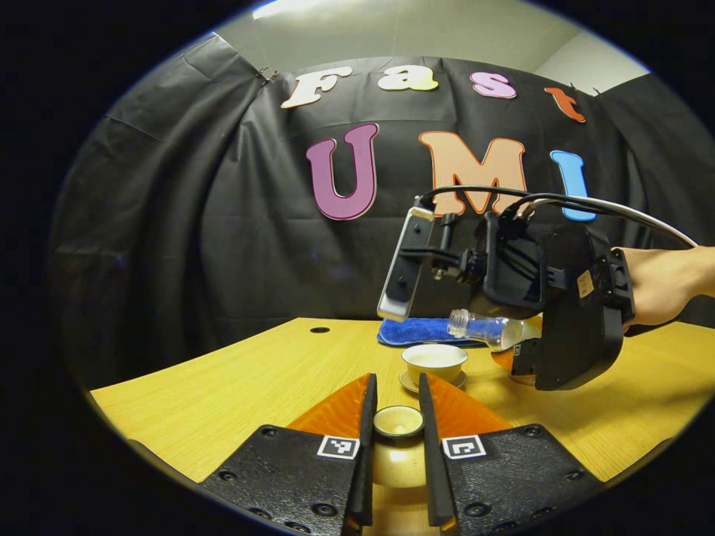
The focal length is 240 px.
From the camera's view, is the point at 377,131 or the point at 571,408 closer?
the point at 571,408

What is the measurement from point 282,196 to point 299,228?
0.14 meters

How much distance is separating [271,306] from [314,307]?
0.15 m

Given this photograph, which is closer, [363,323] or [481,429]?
[481,429]

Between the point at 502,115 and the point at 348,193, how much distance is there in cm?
61.9

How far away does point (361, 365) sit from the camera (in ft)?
1.20

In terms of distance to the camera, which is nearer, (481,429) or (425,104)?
(481,429)

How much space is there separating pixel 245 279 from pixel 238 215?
0.24 m

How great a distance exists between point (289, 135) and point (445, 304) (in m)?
0.85

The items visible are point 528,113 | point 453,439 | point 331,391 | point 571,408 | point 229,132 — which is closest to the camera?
point 453,439

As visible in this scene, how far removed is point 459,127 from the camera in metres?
0.58

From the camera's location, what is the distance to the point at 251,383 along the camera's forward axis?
0.968ft

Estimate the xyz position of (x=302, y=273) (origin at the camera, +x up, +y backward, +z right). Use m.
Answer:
(-0.019, -0.735, -0.176)

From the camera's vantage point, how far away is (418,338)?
42.3 centimetres

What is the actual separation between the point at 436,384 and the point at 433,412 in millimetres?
35

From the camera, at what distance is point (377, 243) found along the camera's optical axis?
668 millimetres

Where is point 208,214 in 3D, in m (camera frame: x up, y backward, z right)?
(0.204, -0.673, -0.509)

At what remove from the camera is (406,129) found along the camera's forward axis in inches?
24.38

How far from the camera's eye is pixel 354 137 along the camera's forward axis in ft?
2.16

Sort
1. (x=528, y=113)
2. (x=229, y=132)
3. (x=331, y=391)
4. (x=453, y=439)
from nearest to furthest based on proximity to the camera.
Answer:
(x=453, y=439), (x=331, y=391), (x=528, y=113), (x=229, y=132)

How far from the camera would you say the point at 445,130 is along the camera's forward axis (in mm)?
590

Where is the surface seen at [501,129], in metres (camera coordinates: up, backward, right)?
(0.526, -0.542, 0.437)

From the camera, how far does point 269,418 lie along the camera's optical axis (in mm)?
209
